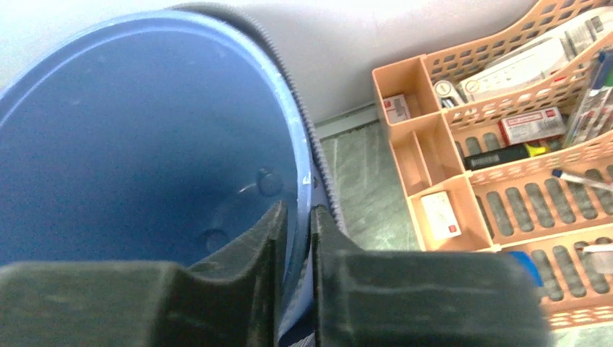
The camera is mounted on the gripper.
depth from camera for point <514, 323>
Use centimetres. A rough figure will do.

3 cm.

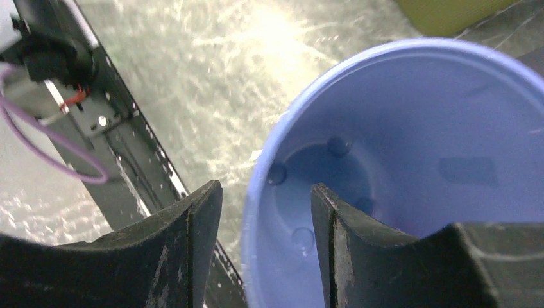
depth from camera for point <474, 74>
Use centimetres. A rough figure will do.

20 cm.

